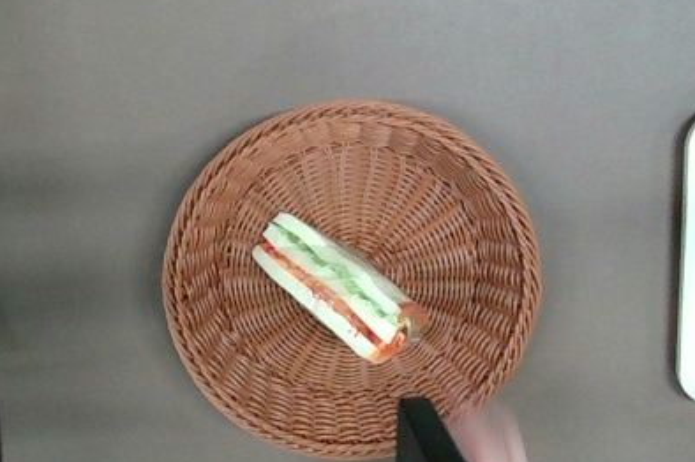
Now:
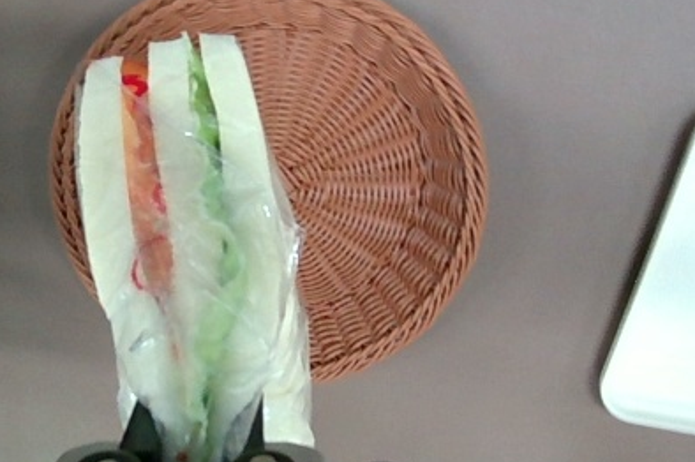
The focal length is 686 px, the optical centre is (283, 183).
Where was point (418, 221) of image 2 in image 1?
[482, 275]
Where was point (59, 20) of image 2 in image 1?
[141, 186]
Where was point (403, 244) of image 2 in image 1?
[474, 299]
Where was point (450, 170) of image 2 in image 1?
[498, 226]
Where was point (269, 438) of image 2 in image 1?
moved
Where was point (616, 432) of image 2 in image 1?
out of view
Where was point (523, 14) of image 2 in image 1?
[519, 86]
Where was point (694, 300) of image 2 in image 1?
out of view
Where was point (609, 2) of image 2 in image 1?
[585, 59]
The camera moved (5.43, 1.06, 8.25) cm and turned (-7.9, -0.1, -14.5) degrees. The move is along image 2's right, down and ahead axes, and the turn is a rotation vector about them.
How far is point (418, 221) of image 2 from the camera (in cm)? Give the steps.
Match in image 1: (482, 275)
Lens distortion: small
Without the rotation = (482, 275) rotated by (7.9, 0.1, 14.5) degrees = (463, 227)
Shift in x = 463 - 418 = 45 px
Pixels from centre = 463 - 283 = 180 px
Depth = (focal length * move right - pixels from centre * move ahead) / shift = (686 * 5.43 - 180 * 8.25) / 45 = (3724.98 - 1485) / 45 = 2239.98 / 45 = 49.8 cm
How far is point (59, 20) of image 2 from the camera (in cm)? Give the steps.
Match in image 1: (141, 186)
Lens distortion: small
Without the rotation = (141, 186) rotated by (7.9, 0.1, 14.5) degrees = (156, 56)
Shift in x = 156 - 59 = 97 px
Pixels from centre = 156 - 283 = -127 px
Depth = (focal length * move right - pixels from centre * move ahead) / shift = (686 * 5.43 - (-127) * 8.25) / 97 = (3724.98 - (-1047.75)) / 97 = 4772.73 / 97 = 49.2 cm
